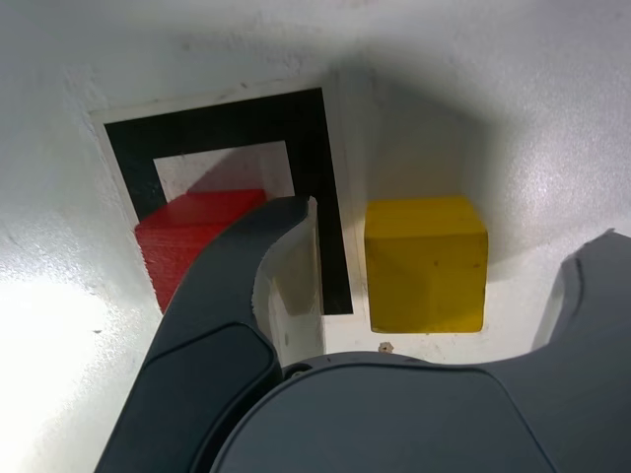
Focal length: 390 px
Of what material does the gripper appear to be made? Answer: The gripper appears to be made mainly of plastic.
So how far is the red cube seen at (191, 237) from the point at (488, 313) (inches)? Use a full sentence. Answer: Between the red cube seen at (191, 237) and the point at (488, 313), the distance is 5.4 in.
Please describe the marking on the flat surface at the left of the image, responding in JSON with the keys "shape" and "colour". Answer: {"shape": "square outline", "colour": "black"}
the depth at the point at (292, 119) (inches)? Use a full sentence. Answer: Along the camera's viewing axis, the point at (292, 119) is 6.1 in out.
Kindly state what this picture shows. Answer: The picture shows a dark grey robotic gripper above a pale, scuffed surface, with a yellow cube between its jaws and a red block partly hidden behind the left jaw, near a black square outline.
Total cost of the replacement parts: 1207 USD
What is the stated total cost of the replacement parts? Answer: The stated total cost of the replacement parts is 1207 USD.
